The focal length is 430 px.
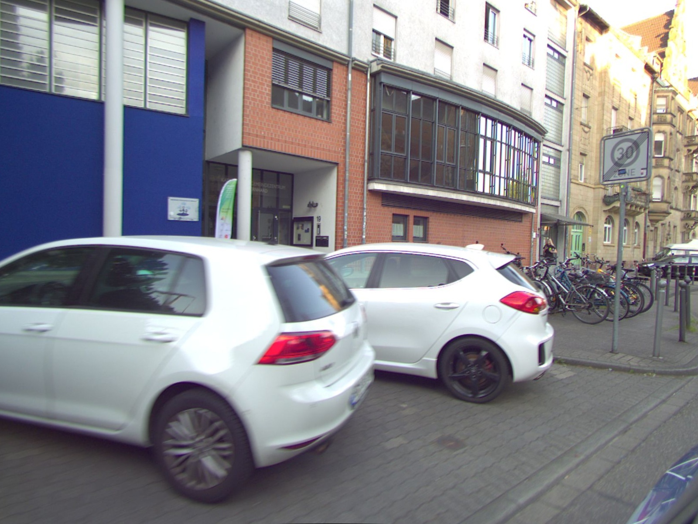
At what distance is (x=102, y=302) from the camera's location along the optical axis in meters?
2.75

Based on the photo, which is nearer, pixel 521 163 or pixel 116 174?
pixel 116 174

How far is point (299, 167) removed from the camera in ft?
52.1

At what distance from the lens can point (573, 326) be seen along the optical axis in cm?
766

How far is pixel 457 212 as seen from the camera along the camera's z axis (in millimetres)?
19338

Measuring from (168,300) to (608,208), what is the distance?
3331cm

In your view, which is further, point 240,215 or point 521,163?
point 521,163

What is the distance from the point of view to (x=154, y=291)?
2.62m

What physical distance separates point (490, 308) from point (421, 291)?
68 centimetres

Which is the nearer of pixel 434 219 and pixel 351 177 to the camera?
pixel 351 177

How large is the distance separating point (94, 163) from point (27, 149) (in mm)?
1402

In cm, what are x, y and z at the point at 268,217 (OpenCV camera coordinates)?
(-349, -185, 1864)

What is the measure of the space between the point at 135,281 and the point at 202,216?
9921 millimetres

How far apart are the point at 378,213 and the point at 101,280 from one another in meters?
13.8

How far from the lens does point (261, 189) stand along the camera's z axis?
52.0 ft

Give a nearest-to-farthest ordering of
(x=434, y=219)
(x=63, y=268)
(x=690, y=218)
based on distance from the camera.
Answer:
(x=63, y=268)
(x=434, y=219)
(x=690, y=218)

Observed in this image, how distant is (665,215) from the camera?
3755 centimetres

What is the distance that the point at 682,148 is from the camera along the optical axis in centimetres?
4331

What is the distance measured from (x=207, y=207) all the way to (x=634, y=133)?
12285 millimetres

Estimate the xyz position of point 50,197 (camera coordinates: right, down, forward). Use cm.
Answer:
(-724, -150, 1021)

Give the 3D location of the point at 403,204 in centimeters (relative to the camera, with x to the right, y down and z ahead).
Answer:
(214, -218, 1711)

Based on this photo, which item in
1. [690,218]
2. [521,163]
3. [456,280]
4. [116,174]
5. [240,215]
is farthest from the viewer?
[690,218]

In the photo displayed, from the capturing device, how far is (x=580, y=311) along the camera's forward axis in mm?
8378
